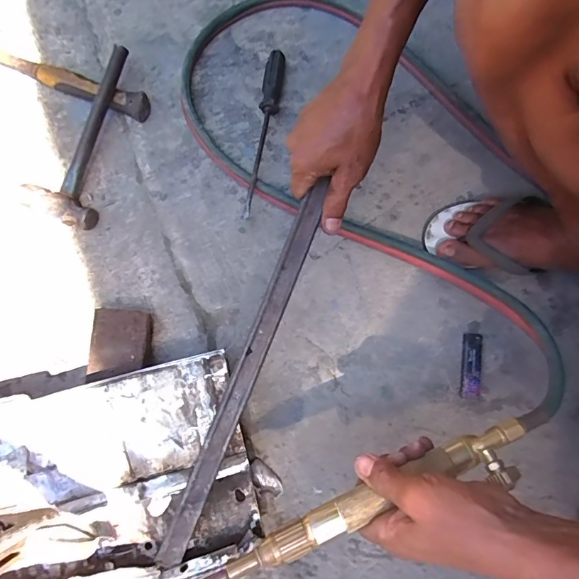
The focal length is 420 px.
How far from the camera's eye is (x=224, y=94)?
0.627m

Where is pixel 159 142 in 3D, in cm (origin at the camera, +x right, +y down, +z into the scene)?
(-18.8, -21.1, 59.7)

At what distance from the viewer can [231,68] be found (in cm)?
64.2

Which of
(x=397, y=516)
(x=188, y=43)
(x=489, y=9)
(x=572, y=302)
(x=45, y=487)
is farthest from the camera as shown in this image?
(x=188, y=43)

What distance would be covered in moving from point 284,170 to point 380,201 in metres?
0.143

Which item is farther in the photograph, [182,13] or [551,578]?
[182,13]

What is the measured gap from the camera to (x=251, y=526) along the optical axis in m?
0.442

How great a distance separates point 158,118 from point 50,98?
0.176 m

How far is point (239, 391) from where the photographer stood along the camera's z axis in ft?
1.379

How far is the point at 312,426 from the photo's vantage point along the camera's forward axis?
50.9 centimetres

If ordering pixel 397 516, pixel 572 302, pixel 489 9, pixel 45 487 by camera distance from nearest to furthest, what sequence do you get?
pixel 489 9 < pixel 397 516 < pixel 45 487 < pixel 572 302

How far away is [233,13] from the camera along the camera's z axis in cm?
65.9

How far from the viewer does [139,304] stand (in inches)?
21.56

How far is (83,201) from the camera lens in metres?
0.589

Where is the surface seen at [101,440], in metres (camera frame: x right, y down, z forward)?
(-0.198, 0.159, 0.440)

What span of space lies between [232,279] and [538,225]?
0.385 metres

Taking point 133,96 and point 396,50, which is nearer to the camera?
point 396,50

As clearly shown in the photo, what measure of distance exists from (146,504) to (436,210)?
1.664 ft

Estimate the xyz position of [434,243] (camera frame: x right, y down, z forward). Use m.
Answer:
(0.192, -0.061, 0.550)

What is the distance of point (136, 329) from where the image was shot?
0.493m

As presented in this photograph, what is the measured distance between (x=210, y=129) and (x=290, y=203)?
6.88 inches

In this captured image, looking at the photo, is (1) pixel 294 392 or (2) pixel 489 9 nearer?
(2) pixel 489 9

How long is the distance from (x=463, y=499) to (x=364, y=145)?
0.956 feet
